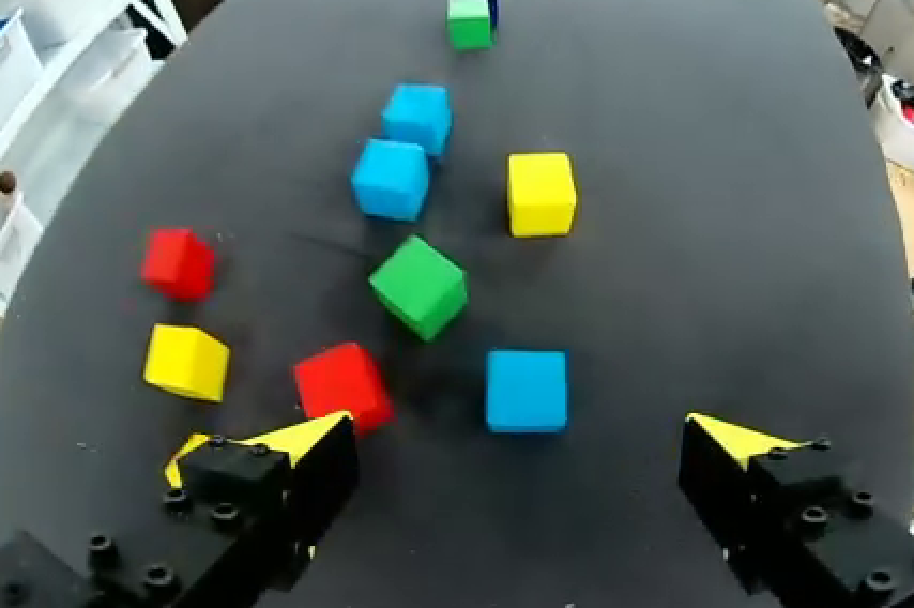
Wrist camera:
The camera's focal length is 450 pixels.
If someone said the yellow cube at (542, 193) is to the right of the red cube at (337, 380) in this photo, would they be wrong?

no

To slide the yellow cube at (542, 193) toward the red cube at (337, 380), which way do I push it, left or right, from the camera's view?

left

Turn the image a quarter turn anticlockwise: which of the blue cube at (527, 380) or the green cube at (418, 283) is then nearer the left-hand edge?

the green cube

